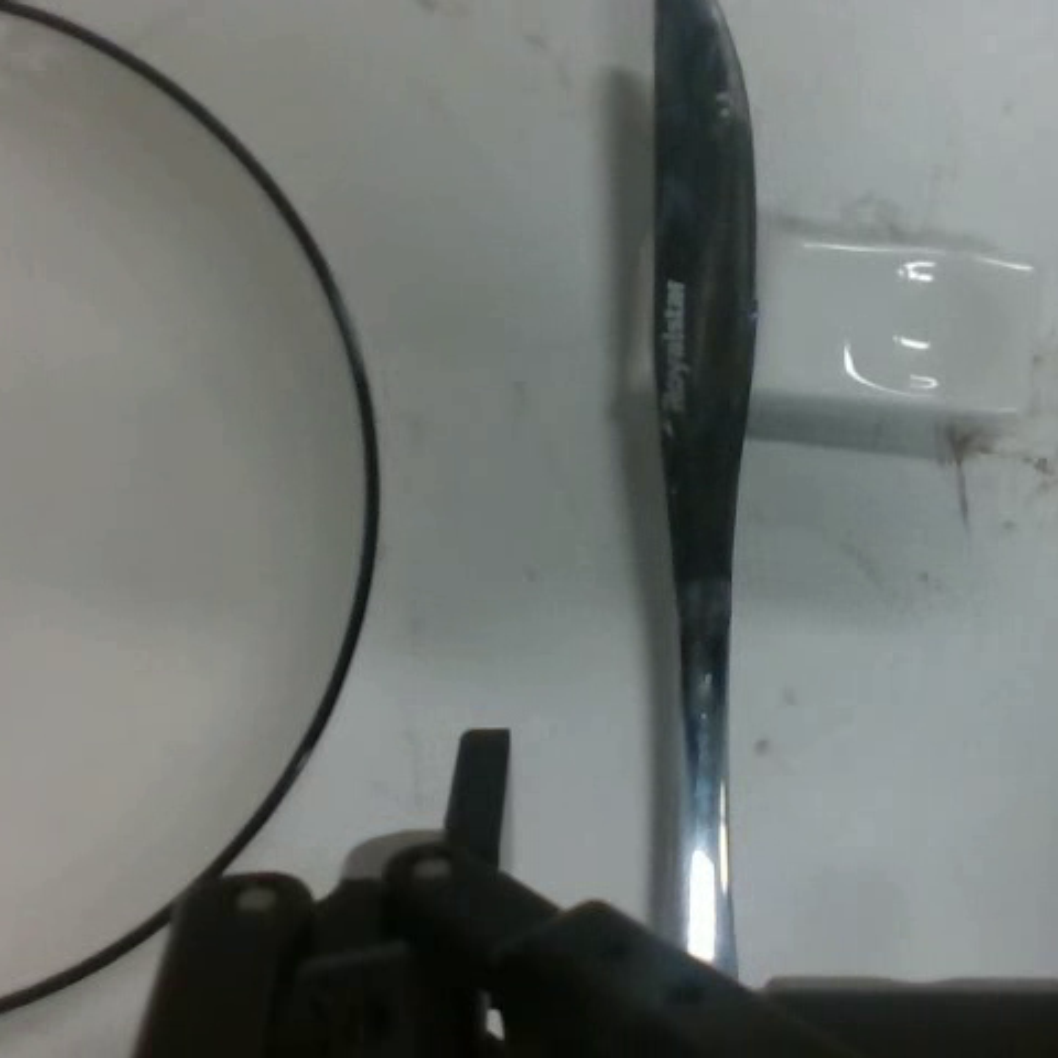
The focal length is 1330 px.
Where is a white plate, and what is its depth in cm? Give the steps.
Location: (122, 430)
Edges: (123, 56), (123, 948)
Size in the image = 948 − 56 = 892 px
True size ≈ 17.4 cm
Depth = focal length × true size / size in the image = 1330 × 17.4 / 892 = 25.9 cm
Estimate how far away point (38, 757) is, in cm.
26.3
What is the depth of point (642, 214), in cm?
27.4
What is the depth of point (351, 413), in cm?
26.9
